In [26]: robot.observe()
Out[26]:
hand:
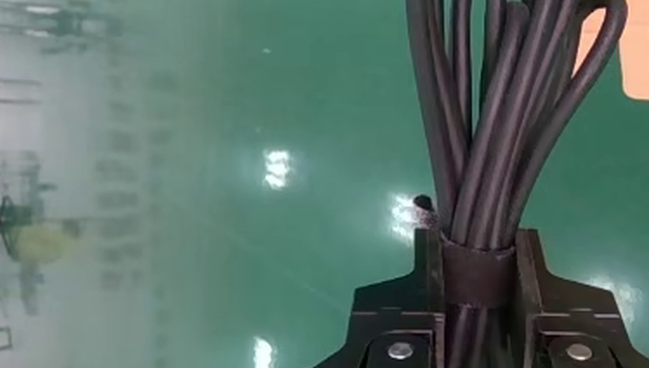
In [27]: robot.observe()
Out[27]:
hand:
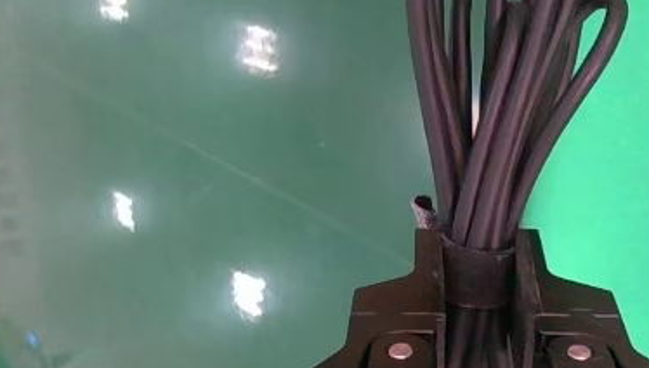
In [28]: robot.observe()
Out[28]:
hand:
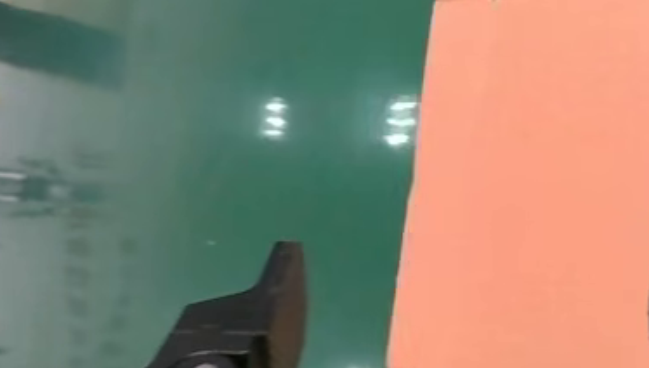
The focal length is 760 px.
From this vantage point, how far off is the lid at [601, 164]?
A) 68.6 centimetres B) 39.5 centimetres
B) 39.5 centimetres
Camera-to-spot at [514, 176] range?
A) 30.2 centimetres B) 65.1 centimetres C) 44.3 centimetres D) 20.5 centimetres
C) 44.3 centimetres
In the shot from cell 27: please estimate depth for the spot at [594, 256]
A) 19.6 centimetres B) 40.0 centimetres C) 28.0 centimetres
B) 40.0 centimetres
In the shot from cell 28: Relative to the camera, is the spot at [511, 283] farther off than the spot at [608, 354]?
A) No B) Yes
B) Yes
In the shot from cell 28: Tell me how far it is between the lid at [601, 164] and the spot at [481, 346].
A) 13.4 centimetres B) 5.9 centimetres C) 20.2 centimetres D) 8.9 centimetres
A) 13.4 centimetres
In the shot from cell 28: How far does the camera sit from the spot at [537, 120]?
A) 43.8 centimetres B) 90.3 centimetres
A) 43.8 centimetres
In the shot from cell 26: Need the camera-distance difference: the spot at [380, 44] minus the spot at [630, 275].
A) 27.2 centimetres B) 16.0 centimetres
A) 27.2 centimetres
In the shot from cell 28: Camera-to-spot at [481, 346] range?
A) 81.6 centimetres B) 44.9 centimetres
B) 44.9 centimetres
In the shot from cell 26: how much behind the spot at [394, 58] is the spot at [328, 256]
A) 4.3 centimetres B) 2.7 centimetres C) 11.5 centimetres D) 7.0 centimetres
C) 11.5 centimetres
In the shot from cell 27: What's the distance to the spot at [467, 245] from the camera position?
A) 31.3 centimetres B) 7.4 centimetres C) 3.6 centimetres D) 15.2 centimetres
D) 15.2 centimetres
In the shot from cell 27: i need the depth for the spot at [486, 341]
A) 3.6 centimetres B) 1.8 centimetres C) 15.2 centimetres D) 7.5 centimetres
C) 15.2 centimetres
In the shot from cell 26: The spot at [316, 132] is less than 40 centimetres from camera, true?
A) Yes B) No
B) No
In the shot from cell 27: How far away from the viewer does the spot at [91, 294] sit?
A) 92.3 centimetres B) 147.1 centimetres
A) 92.3 centimetres
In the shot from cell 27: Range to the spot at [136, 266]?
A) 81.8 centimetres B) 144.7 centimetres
A) 81.8 centimetres
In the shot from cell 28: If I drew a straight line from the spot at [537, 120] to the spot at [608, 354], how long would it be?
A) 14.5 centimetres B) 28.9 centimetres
A) 14.5 centimetres
